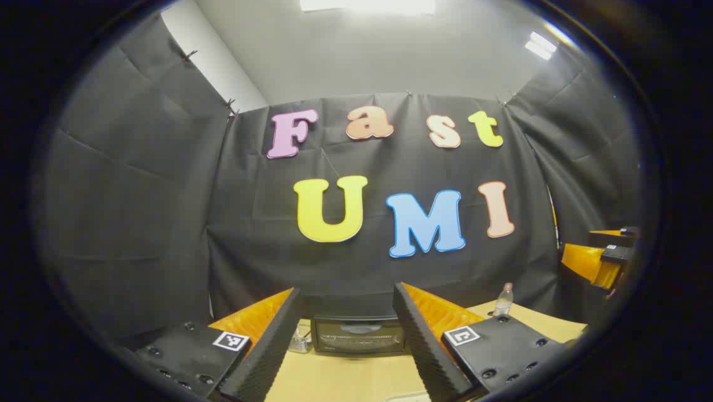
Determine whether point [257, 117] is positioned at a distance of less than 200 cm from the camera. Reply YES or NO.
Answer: YES
